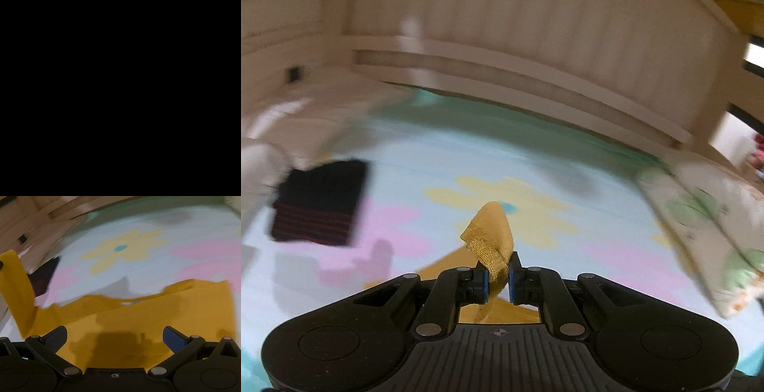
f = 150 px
1. Estimate, in the real 3D scene, the distance from the flowered bed sheet located at x=154, y=223 to the point at x=182, y=254. Round it.
Roughly 28 cm.
2. Estimate, in the real 3D scene, the distance from the point at x=2, y=367 to the mustard-yellow garment located at x=154, y=318. Round it.
Roughly 26 cm.
3. Estimate, in the real 3D scene, the distance from the point at x=142, y=362 to the point at x=7, y=319. Round it.
Roughly 63 cm.
